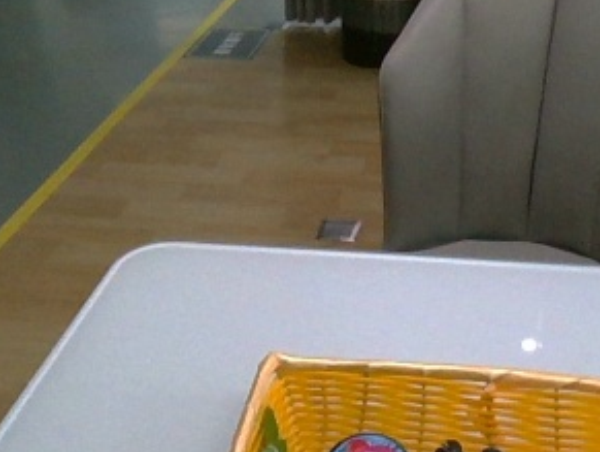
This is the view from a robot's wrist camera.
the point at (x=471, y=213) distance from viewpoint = 1.24m.
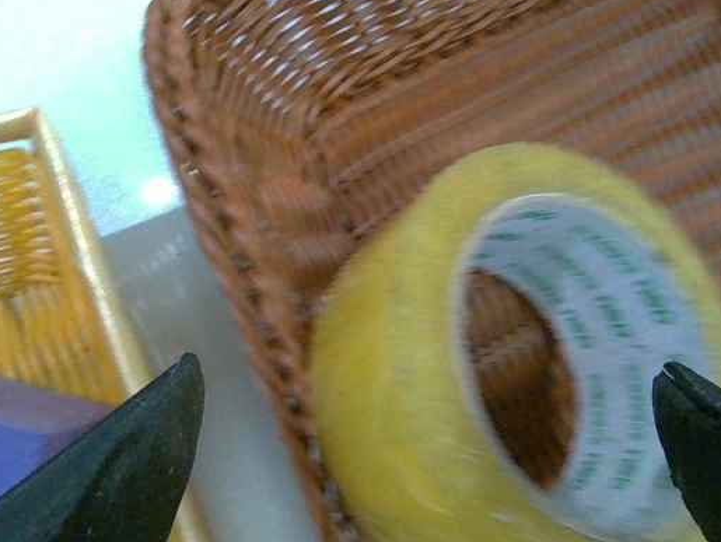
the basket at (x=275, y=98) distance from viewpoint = 0.21m.
